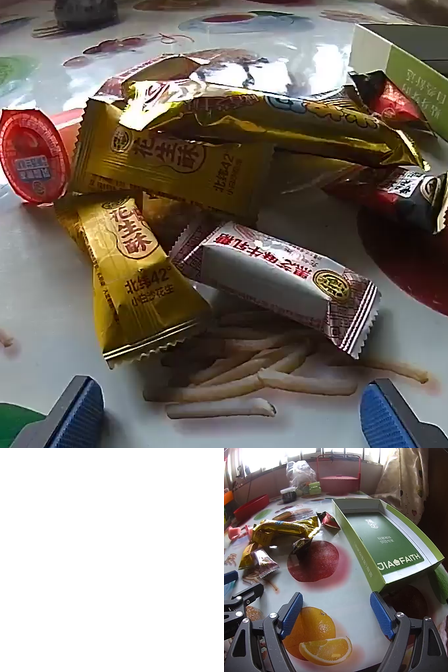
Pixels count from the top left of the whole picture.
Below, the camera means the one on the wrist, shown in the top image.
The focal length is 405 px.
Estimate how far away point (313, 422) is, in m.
0.12
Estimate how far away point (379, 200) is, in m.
0.16
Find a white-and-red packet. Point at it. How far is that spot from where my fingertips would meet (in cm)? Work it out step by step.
Where the fingertips would meet: pixel (227, 383), depth ~ 13.1 cm
White-and-red packet: pixel (285, 284), depth ~ 12.5 cm
Ahead = object depth - fingertip depth = 12.5 - 13.1 = -0.6 cm
Right of the fingertips ~ 1.8 cm
Down from the fingertips ~ -3.3 cm
Total distance = sqrt(ahead**2 + right**2 + down**2) = sqrt((-0.6)**2 + 1.8**2 + (-3.3)**2) = 3.8 cm
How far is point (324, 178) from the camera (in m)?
0.18
